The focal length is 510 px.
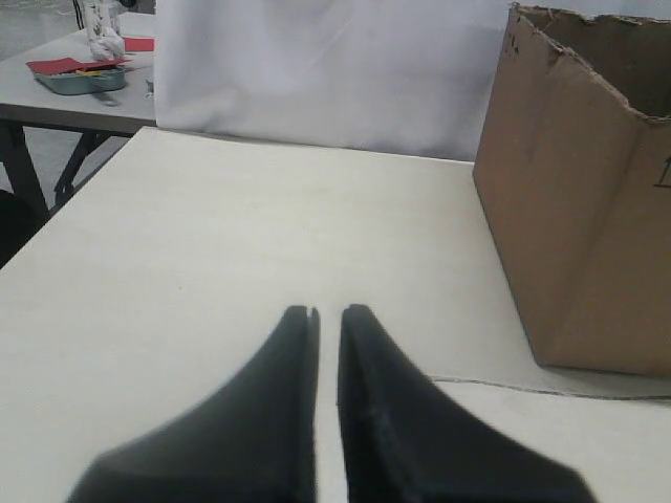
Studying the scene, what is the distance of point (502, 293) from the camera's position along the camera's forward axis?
0.440 meters

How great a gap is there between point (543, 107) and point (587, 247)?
5.47 inches

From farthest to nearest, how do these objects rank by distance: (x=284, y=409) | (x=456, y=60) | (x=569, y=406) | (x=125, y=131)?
(x=125, y=131) → (x=456, y=60) → (x=569, y=406) → (x=284, y=409)

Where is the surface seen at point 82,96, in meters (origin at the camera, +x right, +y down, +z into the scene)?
(-0.388, -0.203, 0.804)

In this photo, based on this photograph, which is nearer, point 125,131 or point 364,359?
point 364,359

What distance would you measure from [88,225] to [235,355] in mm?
223

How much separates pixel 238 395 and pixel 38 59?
105.1 cm

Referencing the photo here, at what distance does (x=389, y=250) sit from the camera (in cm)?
48.3

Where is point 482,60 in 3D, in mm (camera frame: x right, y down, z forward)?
(176, -199, 614)

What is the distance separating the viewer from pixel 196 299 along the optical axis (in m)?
0.409

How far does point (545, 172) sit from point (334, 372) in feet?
1.107

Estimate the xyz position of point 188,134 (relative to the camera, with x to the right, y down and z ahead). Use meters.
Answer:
(-0.192, -0.123, 0.682)

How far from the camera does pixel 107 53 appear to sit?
0.978 m

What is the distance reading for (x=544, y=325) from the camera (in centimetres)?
36.6

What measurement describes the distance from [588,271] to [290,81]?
16.90 inches

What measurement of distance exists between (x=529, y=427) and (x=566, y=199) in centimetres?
14.9

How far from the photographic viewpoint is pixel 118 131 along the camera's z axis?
29.79 inches

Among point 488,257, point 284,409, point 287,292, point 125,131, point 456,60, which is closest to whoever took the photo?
point 284,409

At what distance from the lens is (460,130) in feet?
2.176

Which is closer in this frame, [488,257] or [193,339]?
[193,339]

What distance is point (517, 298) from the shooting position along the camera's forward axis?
425 millimetres

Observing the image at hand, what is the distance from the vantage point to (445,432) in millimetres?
66

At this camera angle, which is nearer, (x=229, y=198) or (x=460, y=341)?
(x=460, y=341)
